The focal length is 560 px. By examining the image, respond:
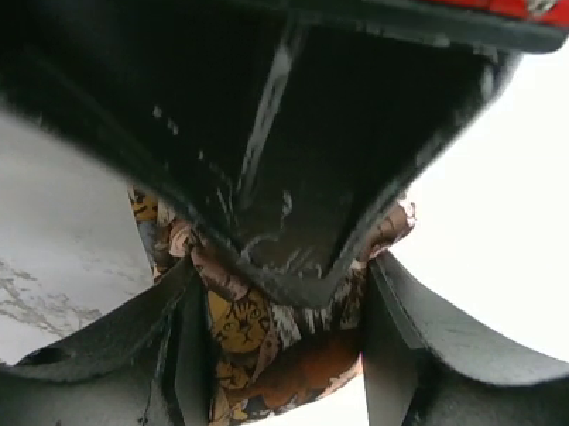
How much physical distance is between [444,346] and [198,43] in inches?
2.10

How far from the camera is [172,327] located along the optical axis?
0.294 ft

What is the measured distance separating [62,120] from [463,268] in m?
0.138

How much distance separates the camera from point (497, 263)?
0.179 meters

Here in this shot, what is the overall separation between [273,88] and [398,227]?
0.205 feet

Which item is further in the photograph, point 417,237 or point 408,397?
point 417,237

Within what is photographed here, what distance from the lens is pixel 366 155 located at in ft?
0.274

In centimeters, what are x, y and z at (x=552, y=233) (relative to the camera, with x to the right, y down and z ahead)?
(8.7, 0.7, 17.9)

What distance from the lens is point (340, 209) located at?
0.096m

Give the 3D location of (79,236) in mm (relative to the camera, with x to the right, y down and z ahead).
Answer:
(-55, 6, 150)

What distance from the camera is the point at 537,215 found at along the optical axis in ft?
0.574

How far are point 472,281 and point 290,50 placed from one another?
13.4 centimetres

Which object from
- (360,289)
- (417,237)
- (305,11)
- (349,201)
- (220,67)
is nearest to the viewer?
(305,11)

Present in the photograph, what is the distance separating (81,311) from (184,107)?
0.099 m

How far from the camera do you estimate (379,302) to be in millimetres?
103

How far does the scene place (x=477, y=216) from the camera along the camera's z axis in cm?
17.1

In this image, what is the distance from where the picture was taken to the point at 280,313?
11.9 centimetres

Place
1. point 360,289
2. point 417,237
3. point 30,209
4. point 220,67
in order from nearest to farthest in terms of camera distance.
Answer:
point 220,67, point 360,289, point 30,209, point 417,237

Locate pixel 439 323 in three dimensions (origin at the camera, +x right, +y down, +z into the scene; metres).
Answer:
(0.025, 0.018, 0.090)

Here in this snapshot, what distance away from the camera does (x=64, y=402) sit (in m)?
0.047

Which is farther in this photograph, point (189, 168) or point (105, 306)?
point (105, 306)

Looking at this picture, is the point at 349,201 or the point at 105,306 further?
the point at 105,306

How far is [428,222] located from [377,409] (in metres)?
0.075
